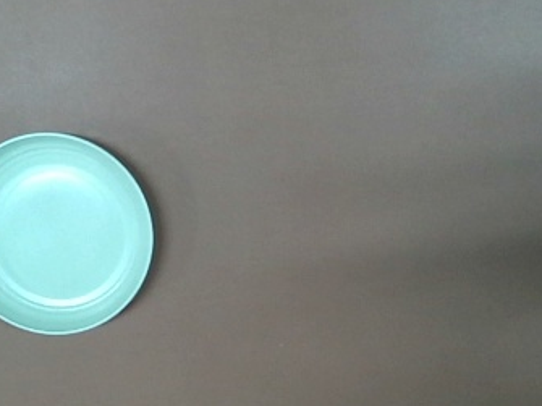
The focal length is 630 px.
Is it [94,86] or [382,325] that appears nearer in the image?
[94,86]

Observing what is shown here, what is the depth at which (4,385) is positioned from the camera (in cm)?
62.4

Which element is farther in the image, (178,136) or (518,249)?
(518,249)

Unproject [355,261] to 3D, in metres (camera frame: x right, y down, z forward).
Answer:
(0.081, 0.058, 0.634)

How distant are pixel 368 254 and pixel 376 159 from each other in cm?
9.4

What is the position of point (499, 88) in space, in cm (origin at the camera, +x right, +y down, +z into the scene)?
(21.1, -10.7, 62.0)

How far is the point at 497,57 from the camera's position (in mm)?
616

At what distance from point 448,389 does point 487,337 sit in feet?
0.22

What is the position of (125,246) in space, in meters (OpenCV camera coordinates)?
(-0.144, 0.043, 0.606)

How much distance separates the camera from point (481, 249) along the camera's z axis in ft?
2.11

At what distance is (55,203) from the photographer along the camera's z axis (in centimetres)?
59.8

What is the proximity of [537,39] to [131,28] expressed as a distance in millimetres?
377

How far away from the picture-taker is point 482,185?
0.63m

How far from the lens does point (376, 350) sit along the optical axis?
2.128ft

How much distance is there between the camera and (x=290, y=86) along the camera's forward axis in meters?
0.60

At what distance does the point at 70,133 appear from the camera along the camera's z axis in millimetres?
593

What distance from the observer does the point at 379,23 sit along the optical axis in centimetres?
60.3

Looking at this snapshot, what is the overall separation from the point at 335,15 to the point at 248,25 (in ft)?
0.27

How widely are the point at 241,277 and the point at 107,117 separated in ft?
0.67

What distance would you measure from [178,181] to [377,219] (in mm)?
197

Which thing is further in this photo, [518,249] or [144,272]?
[518,249]
